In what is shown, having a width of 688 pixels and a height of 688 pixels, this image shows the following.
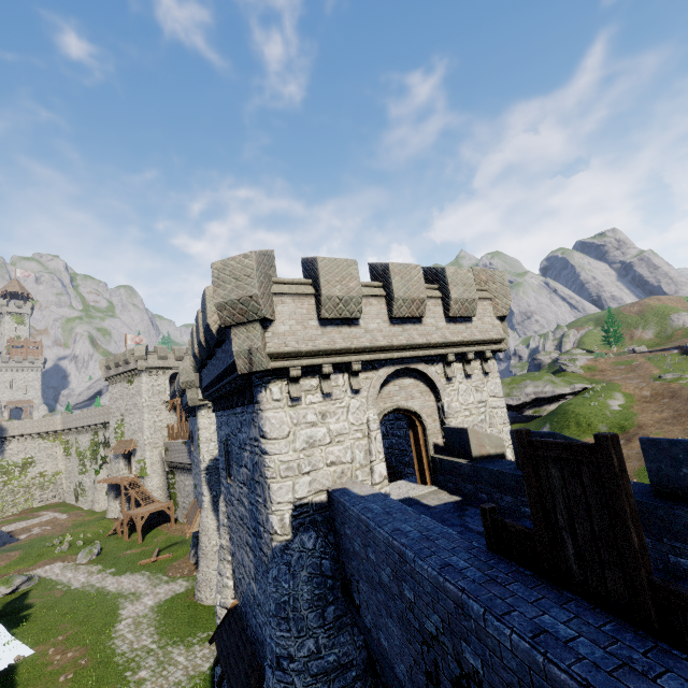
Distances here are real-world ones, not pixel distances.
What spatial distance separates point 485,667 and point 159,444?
5180cm

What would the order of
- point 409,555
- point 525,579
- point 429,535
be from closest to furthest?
point 525,579, point 409,555, point 429,535

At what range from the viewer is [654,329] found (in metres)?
72.3

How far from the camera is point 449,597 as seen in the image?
4180 millimetres

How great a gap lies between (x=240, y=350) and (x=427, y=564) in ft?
21.7

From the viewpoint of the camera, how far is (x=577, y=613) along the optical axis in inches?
133

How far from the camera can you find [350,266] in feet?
34.3

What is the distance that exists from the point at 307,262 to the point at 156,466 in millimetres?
45984

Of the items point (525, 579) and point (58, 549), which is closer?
point (525, 579)

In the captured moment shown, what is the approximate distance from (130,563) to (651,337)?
315ft

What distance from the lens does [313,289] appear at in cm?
1025

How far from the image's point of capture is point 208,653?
758 inches

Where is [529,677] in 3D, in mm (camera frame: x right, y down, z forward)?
(1653, 2975, 3066)

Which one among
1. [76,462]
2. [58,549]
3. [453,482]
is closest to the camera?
[453,482]

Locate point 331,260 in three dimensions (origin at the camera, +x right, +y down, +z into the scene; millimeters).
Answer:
(-366, -2467, 10188)

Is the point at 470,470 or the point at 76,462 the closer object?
the point at 470,470

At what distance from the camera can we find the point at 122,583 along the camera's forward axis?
29.5m

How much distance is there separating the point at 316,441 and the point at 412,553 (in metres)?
5.13

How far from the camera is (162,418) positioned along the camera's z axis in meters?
47.9

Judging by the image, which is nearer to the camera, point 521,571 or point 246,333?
point 521,571

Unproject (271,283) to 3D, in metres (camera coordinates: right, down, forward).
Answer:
(-2.05, -1.71, 9.71)

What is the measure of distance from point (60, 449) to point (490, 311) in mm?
81926

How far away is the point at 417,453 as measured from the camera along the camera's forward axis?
12.3 meters
